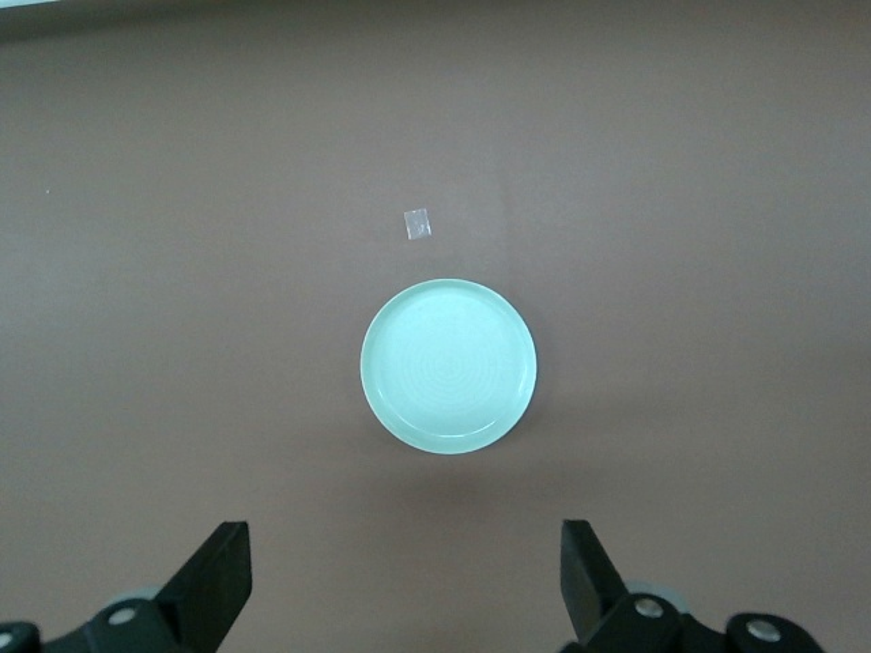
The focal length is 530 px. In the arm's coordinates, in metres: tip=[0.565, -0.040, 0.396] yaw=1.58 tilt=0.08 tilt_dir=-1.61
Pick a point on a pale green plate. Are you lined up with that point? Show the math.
Pale green plate: at (449, 366)
Where the gripper would land: (462, 359)
Offset right in the image ≈ -0.014 m
Offset up in the image ≈ -0.008 m
Image right, in the arm's axes = (cos(yaw), sin(yaw)) = (cos(1.58), sin(1.58)) = (-0.009, 1.000)
Image up, in the arm's axes = (-sin(yaw), cos(yaw)) = (-1.000, -0.009)
Move = offset right × image right + offset up × image up = -0.014 × (-0.009, 1.000) + (-0.008) × (-1.000, -0.009) = (0.008, -0.014) m
Target = tip + move = (0.565, -0.040) + (0.008, -0.014) = (0.573, -0.054) m
Length of the move = √(0.008² + (-0.014)²) = 0.016 m
Lined up (within 0.02 m)? 0.016 < 0.02, so yes
